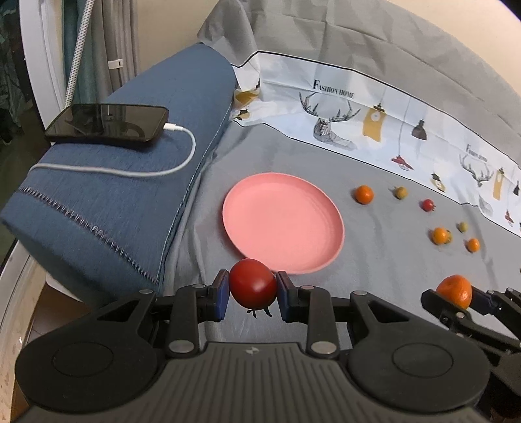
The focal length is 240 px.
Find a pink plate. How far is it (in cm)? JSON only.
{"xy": [283, 222], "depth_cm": 39.9}
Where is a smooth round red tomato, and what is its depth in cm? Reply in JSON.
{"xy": [252, 282], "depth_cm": 12.8}
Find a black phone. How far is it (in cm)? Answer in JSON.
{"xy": [134, 127], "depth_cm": 24.2}
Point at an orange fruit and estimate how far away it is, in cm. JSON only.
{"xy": [455, 288], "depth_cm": 14.5}
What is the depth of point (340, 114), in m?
0.625
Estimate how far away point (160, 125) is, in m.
0.253
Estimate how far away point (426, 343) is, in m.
0.051
